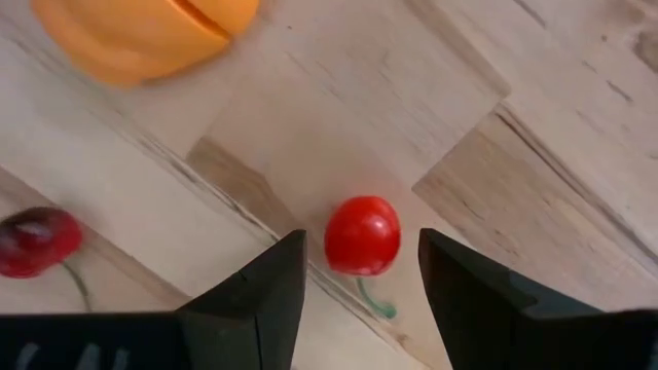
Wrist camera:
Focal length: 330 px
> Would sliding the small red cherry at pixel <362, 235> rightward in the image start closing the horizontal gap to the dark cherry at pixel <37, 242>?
no
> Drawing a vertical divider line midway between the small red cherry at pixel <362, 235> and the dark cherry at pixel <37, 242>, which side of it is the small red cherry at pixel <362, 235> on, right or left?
right
